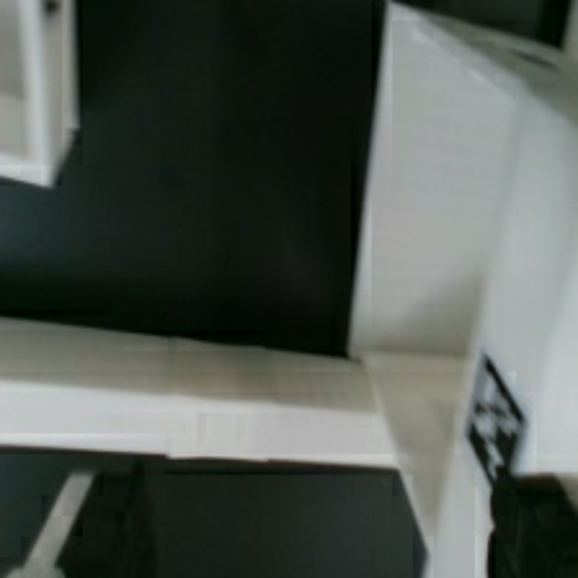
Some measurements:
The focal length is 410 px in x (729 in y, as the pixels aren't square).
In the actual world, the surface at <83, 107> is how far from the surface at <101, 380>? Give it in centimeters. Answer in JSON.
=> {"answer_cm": 7.1}
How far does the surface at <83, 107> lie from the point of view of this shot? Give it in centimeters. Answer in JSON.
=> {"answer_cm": 18.4}
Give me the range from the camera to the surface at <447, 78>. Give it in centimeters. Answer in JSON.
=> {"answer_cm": 21.5}
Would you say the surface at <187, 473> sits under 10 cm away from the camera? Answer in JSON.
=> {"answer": false}
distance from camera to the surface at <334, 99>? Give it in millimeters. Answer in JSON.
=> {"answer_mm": 206}
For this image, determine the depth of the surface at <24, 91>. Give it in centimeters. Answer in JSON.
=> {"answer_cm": 17.7}
